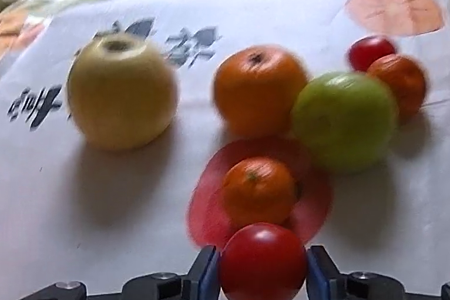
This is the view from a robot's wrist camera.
Question: Where would you grab the green apple near x=346, y=113, its left or right side, to pull it in toward the middle of the image?
Answer: left

Question: Suppose the yellow apple near x=121, y=83 gets flicked horizontally so it leaves the picture as soon as possible. Does it go left or right?
Answer: left

Question: Suppose scene points in front of the lens get negative z values. Which object's z is the maximum of the two, the green apple near x=346, y=113 or the small red tomato near x=261, y=267?
Answer: the small red tomato

Question: Which way should the camera pan to bring the green apple near x=346, y=113 to the middle of the frame: right or left?
Answer: right

Question: Which of the small red tomato near x=261, y=267 or the yellow apple near x=121, y=83 could the wrist camera touch with a longer straight move?
Answer: the yellow apple

Question: Suppose a straight sweep across the picture passes the small red tomato near x=261, y=267 and then the yellow apple near x=121, y=83. Does it end on the right or left side?
Answer: left

